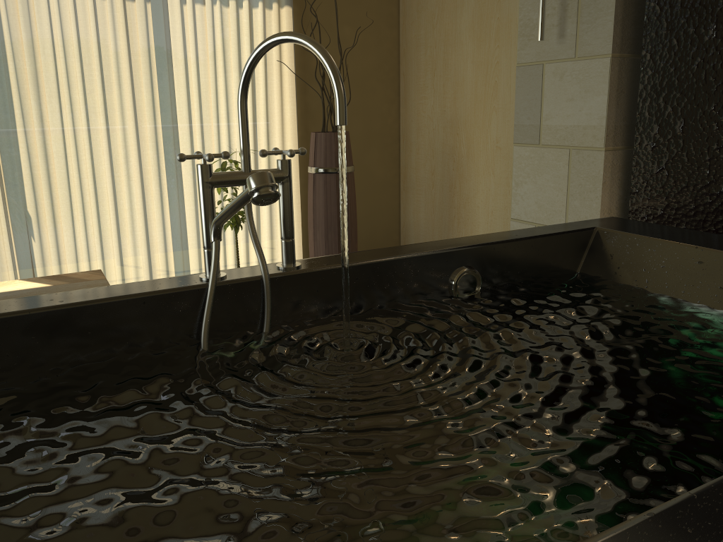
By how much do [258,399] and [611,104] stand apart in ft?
5.62

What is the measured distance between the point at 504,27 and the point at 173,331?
2.41 meters

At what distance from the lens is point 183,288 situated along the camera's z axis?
1186 mm

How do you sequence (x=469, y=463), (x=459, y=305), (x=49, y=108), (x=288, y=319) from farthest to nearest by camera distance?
(x=49, y=108) → (x=459, y=305) → (x=288, y=319) → (x=469, y=463)

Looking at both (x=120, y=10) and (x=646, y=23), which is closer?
(x=646, y=23)

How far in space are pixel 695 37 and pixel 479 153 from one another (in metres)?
1.46

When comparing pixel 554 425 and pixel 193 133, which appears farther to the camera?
pixel 193 133

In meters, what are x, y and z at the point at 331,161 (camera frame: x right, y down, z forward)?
(-0.14, -0.45, 2.86)

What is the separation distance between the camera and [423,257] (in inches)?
56.7

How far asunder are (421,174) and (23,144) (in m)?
2.10

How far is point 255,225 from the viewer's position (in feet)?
11.6

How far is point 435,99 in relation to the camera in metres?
3.52

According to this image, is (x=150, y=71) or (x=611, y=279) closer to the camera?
(x=611, y=279)

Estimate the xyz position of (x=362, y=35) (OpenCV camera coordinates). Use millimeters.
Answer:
(6, -1317, 3651)

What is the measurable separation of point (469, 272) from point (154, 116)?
88.1 inches

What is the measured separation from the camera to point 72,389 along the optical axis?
1.02m

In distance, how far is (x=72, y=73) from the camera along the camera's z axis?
116 inches

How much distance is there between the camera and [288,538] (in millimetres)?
655

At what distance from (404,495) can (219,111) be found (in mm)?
2899

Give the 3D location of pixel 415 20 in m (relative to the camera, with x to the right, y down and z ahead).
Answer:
(0.31, -1.39, 3.60)

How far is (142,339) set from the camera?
1166 millimetres

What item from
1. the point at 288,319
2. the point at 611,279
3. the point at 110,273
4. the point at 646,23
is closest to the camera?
the point at 288,319

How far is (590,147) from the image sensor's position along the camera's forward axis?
7.26 ft
